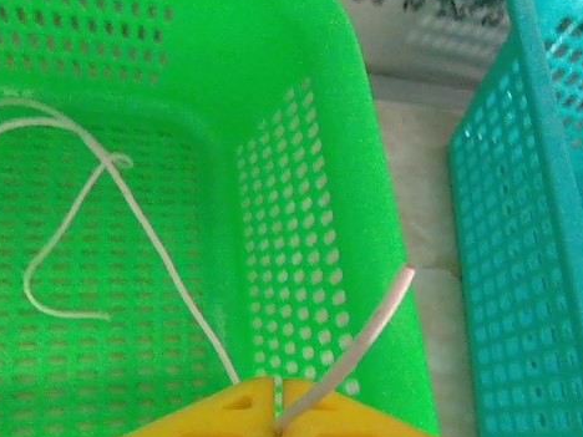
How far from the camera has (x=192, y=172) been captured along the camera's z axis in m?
0.248

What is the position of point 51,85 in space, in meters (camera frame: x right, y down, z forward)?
(-0.115, -0.064, 0.231)

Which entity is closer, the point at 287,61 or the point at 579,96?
the point at 287,61

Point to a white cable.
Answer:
[376, 316]

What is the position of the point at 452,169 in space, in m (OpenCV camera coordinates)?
(0.100, -0.030, 0.307)

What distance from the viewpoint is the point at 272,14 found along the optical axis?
20.2cm

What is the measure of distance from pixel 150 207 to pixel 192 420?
0.563ft

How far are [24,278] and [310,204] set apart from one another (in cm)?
12.5

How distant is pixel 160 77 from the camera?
0.785ft

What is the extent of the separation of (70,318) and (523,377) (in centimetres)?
19.5

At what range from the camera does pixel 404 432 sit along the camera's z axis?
7.1 cm

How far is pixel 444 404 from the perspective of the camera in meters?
0.252

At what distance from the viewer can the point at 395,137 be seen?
31.5cm

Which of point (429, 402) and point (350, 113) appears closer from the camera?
point (429, 402)

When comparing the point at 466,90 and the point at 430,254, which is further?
the point at 466,90

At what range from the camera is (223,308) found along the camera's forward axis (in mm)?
226

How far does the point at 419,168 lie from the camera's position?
0.311 metres

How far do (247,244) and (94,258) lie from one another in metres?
0.069

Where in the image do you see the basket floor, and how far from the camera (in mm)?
(71, 223), 218 mm
